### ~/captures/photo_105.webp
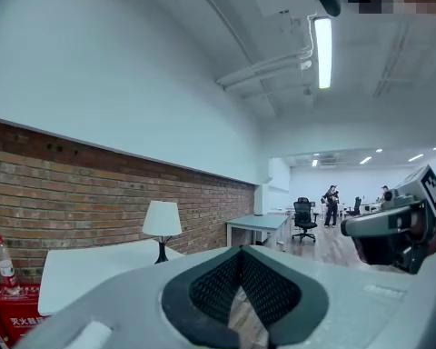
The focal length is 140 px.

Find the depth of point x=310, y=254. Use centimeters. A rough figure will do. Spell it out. two hundred seven centimetres
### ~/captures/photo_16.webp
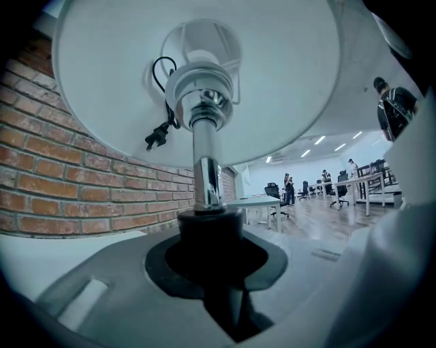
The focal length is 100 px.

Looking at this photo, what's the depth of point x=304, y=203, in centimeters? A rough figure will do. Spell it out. four hundred eight centimetres
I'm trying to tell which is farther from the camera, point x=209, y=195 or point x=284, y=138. point x=284, y=138
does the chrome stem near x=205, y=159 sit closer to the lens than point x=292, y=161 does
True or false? true
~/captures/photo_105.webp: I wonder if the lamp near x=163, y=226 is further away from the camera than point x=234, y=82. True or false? false
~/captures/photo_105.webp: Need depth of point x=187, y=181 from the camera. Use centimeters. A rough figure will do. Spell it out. one hundred fifty-four centimetres
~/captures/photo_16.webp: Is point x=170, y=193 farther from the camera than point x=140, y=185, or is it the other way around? point x=170, y=193
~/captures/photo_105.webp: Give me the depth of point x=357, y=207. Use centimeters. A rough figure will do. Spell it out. four hundred three centimetres
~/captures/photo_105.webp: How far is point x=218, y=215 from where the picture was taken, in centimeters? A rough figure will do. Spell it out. one hundred ninety-six centimetres
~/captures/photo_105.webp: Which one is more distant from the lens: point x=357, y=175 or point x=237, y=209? point x=357, y=175
